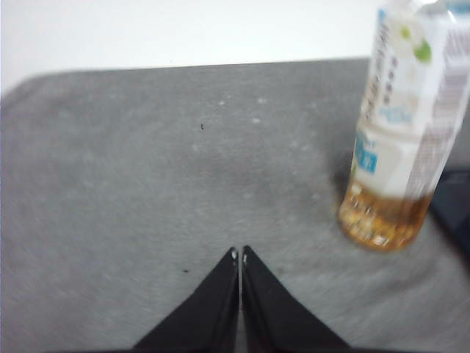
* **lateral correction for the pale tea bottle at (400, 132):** right
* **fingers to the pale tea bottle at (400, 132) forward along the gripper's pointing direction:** 10.5 centimetres
